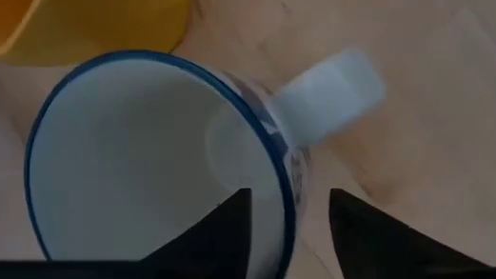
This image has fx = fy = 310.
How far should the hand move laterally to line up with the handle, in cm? right: 0.7
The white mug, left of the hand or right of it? left
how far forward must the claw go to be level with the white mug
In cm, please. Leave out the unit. 0.9
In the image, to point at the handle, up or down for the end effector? up
